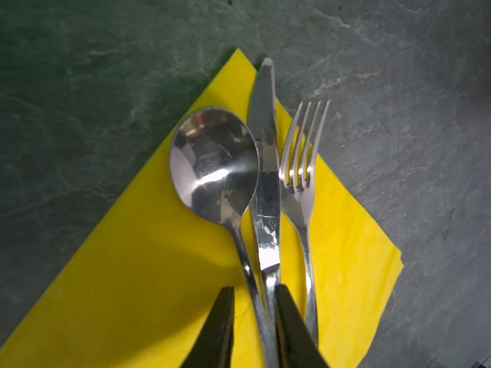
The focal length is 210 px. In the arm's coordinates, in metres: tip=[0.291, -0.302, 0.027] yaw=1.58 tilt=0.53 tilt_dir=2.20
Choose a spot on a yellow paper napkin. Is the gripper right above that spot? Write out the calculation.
Yellow paper napkin: pixel (120, 312)
Where the gripper would land: (239, 287)
Gap right in the picture ≈ -0.051 m
Gap up in the picture ≈ 0.003 m
Picture right, in the arm's axes = (cos(yaw), sin(yaw)) = (cos(1.58), sin(1.58)) = (-0.009, 1.000)
Picture up, in the arm's axes = (-sin(yaw), cos(yaw)) = (-1.000, -0.009)
Move = gap right × picture right + gap up × picture up = -0.051 × (-0.009, 1.000) + 0.003 × (-1.000, -0.009) = (-0.003, -0.051) m
Goal = tip + move = (0.291, -0.302) + (-0.003, -0.051) = (0.288, -0.353) m
Distance to move = √((-0.003)² + (-0.051)²) = 0.051 m
Lined up (within 0.02 m)? 0.051 ≥ 0.02, so no
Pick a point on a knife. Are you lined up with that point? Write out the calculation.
Knife: pixel (265, 205)
Where the gripper would land: (239, 287)
Gap right in the picture ≈ 0.012 m
Gap up in the picture ≈ 0.039 m
Picture right, in the arm's axes = (cos(yaw), sin(yaw)) = (cos(1.58), sin(1.58)) = (-0.009, 1.000)
Picture up, in the arm's axes = (-sin(yaw), cos(yaw)) = (-1.000, -0.009)
Move = gap right × picture right + gap up × picture up = 0.012 × (-0.009, 1.000) + 0.039 × (-1.000, -0.009) = (-0.039, 0.012) m
Goal = tip + move = (0.291, -0.302) + (-0.039, 0.012) = (0.252, -0.290) m
Distance to move = √((-0.039)² + 0.012²) = 0.041 m
Lined up (within 0.02 m)? 0.041 ≥ 0.02, so no
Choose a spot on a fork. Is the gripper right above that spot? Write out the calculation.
Fork: pixel (298, 159)
Where the gripper would land: (239, 287)
Gap right in the picture ≈ 0.034 m
Gap up in the picture ≈ 0.059 m
Picture right, in the arm's axes = (cos(yaw), sin(yaw)) = (cos(1.58), sin(1.58)) = (-0.009, 1.000)
Picture up, in the arm's axes = (-sin(yaw), cos(yaw)) = (-1.000, -0.009)
Move = gap right × picture right + gap up × picture up = 0.034 × (-0.009, 1.000) + 0.059 × (-1.000, -0.009) = (-0.059, 0.033) m
Goal = tip + move = (0.291, -0.302) + (-0.059, 0.033) = (0.232, -0.269) m
Distance to move = √((-0.059)² + 0.033²) = 0.068 m
Lined up (within 0.02 m)? 0.068 ≥ 0.02, so no
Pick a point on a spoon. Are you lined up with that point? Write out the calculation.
Spoon: pixel (214, 155)
Where the gripper would land: (239, 287)
Gap right in the picture ≈ -0.014 m
Gap up in the picture ≈ 0.062 m
Picture right, in the arm's axes = (cos(yaw), sin(yaw)) = (cos(1.58), sin(1.58)) = (-0.009, 1.000)
Picture up, in the arm's axes = (-sin(yaw), cos(yaw)) = (-1.000, -0.009)
Move = gap right × picture right + gap up × picture up = -0.014 × (-0.009, 1.000) + 0.062 × (-1.000, -0.009) = (-0.062, -0.015) m
Goal = tip + move = (0.291, -0.302) + (-0.062, -0.015) = (0.229, -0.317) m
Distance to move = √((-0.062)² + (-0.015)²) = 0.064 m
Lined up (within 0.02 m)? 0.064 ≥ 0.02, so no
